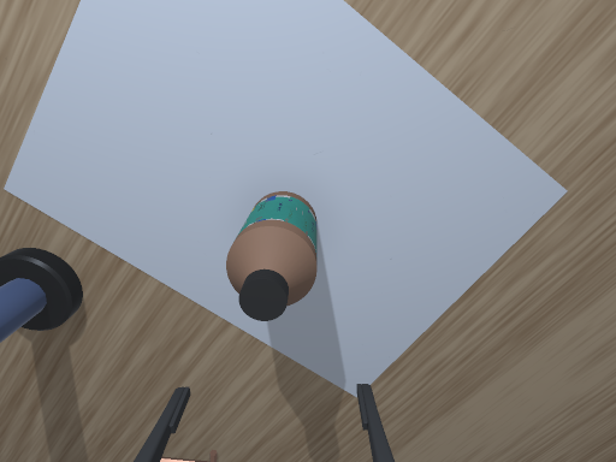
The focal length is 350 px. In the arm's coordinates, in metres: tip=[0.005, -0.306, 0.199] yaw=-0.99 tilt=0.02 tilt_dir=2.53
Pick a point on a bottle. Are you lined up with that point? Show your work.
Bottle: at (274, 255)
Spot straight below the gripper: (291, 271)
Error right in the image ≈ -0.010 m
Error up in the image ≈ 0.010 m
Image right, in the arm's axes = (cos(yaw), sin(yaw)) = (cos(-0.99), sin(-0.99)) = (0.549, -0.836)
Image up, in the arm's axes = (-sin(yaw), cos(yaw)) = (0.836, 0.549)
Move = error right * image right + error up * image up = -0.010 * (0.549, -0.836) + 0.010 * (0.836, 0.549) = (0.003, 0.014) m
Target = tip + move = (0.005, -0.306) + (0.003, 0.014) = (0.008, -0.292) m
Distance to move = sqrt(0.003^2 + 0.014^2) = 0.014 m
Lined up (within 0.02 m)? 0.014 < 0.02, so yes
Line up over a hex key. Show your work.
Hex key: at (183, 460)
Spot straight below the gripper: (291, 271)
Error right in the image ≈ -0.165 m
Error up in the image ≈ -0.338 m
Image right, in the arm's axes = (cos(yaw), sin(yaw)) = (cos(-0.99), sin(-0.99)) = (0.549, -0.836)
Image up, in the arm's axes = (-sin(yaw), cos(yaw)) = (0.836, 0.549)
Move = error right * image right + error up * image up = -0.165 * (0.549, -0.836) + (-0.338) * (0.836, 0.549) = (-0.373, -0.048) m
Target = tip + move = (0.005, -0.306) + (-0.373, -0.048) = (-0.368, -0.354) m
Distance to move = sqrt((-0.373)^2 + (-0.048)^2) = 0.376 m
Lined up before moving (within 0.02 m)? 0.376 >= 0.02, so no
